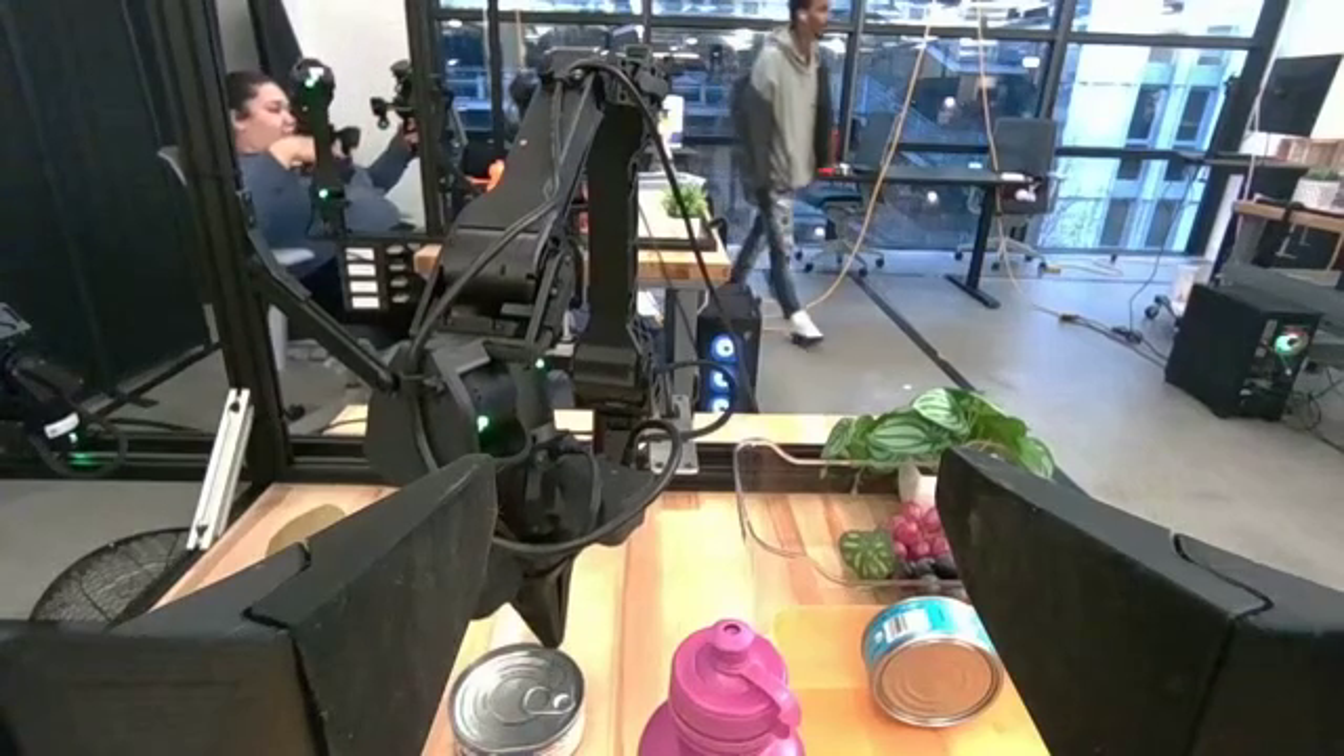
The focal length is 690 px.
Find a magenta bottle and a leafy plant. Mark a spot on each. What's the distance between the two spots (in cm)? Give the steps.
Magenta bottle: pixel (725, 715), depth ≈ 25.0 cm
Leafy plant: pixel (950, 418), depth ≈ 61.6 cm
Gap in the image plane ≈ 24.9 cm
Depth gap = 61.6 - 25.0 = 36.6 cm
Straight-line distance = sqrt(gap in the image plane^2 + depth gap^2) = sqrt(24.9^2 + 36.6^2) = 44.3 cm
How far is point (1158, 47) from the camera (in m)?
4.195
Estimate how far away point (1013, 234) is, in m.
4.658
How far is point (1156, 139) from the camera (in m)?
4.391
